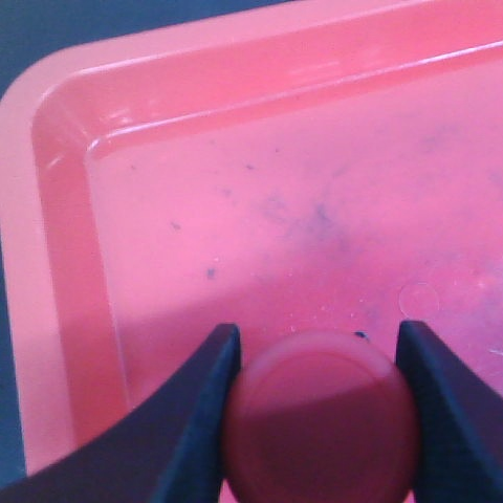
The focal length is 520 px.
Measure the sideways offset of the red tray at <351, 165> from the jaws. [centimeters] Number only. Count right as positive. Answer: 1.5
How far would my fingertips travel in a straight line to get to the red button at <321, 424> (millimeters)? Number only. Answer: 27
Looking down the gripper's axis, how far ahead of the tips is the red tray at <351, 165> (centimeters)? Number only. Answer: 12.8
